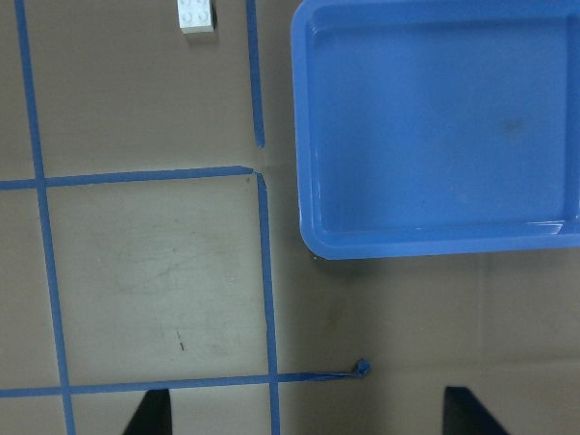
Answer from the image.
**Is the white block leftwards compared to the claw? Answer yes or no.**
Yes.

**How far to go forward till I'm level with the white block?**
Roughly 12.4 in.

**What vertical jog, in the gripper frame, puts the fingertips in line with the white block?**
9.5 in up.

